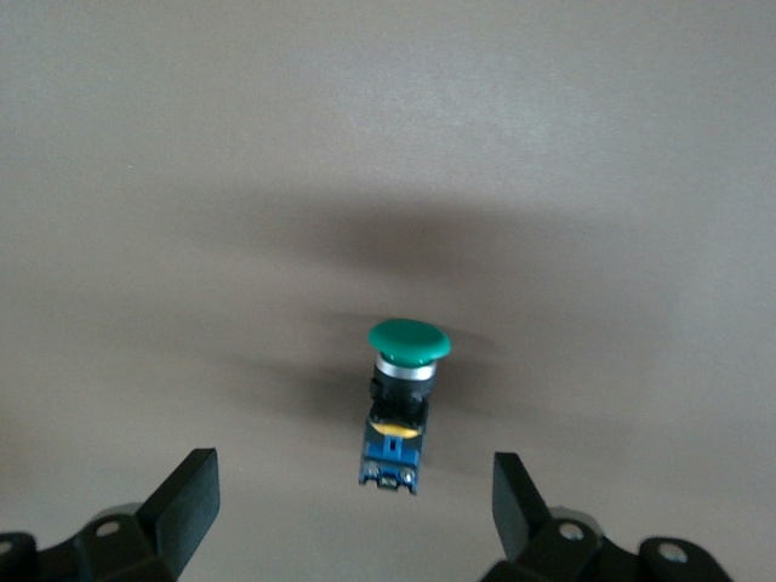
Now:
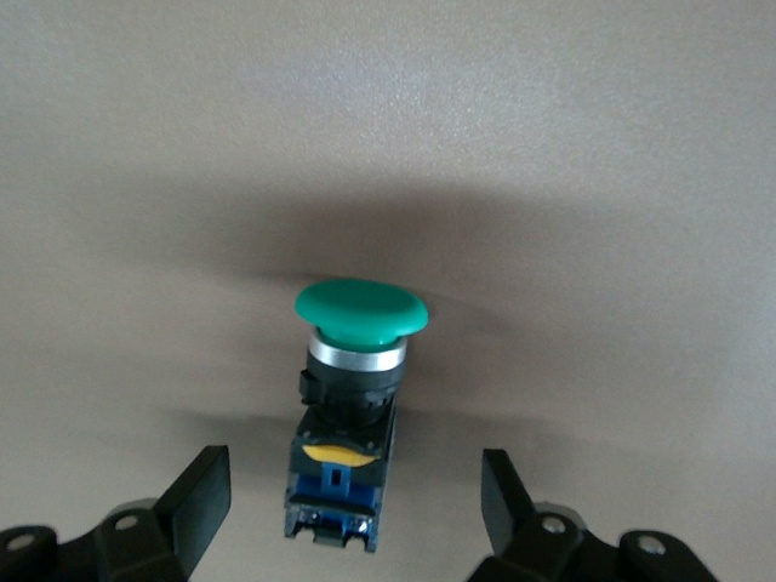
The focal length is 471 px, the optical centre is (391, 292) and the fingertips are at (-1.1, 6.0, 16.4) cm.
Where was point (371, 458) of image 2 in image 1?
[415, 433]
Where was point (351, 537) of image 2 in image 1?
[400, 485]
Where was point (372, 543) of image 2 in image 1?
[414, 489]
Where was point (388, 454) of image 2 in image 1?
[425, 431]
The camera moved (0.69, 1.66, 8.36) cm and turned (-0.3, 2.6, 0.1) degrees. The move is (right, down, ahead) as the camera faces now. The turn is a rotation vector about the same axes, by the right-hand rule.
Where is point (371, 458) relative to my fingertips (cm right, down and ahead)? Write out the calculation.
Same point in image 1: (415, 433)
Lens distortion: small
Corrected for the turn = (415, 433) rotated by (0.3, -2.6, -0.1) degrees = (394, 430)
Shift in y = 430 - 458 = -28 px
Pixels from centre = 430 - 292 = 138 px
Depth = (focal length * move down - pixels from centre * move ahead) / shift = (471 * 1.66 - 138 * 8.36) / (-28) = (781.86 - 1153.68) / (-28) = -371.82 / (-28) = 13.3 cm
Right of the camera = (x - centre x) * depth / focal length = (371 - 391) * 13.3 / 471 = -0.6 cm
Down from the camera = (y - centre y) * depth / focal length = (458 - 292) * 13.3 / 471 = 4.7 cm
Offset = (right, down, depth) - fingertips = (-0.6, 4.7, 13.3) - (-1.1, 6.0, 16.4) = (0.5, -1.3, -3.1) cm
Between the fingers? maybe
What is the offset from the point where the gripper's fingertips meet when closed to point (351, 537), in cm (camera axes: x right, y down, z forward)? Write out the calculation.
Same point in image 1: (400, 485)
Lens distortion: small
Corrected for the turn = (400, 485) rotated by (0.3, -2.6, -0.1) degrees = (379, 482)
Shift in y = 482 - 537 = -55 px
Pixels from centre = 482 - 292 = 190 px
Depth = (focal length * move down - pixels from centre * move ahead) / shift = (471 * 1.66 - 190 * 8.36) / (-55) = (781.86 - 1588.4) / (-55) = -806.54 / (-55) = 14.7 cm
Right of the camera = (x - centre x) * depth / focal length = (351 - 391) * 14.7 / 471 = -1.2 cm
Down from the camera = (y - centre y) * depth / focal length = (537 - 292) * 14.7 / 471 = 7.6 cm
Offset = (right, down, depth) - fingertips = (-1.2, 7.6, 14.7) - (-1.1, 6.0, 16.4) = (-0.1, 1.6, -1.7) cm
Between the fingers? maybe
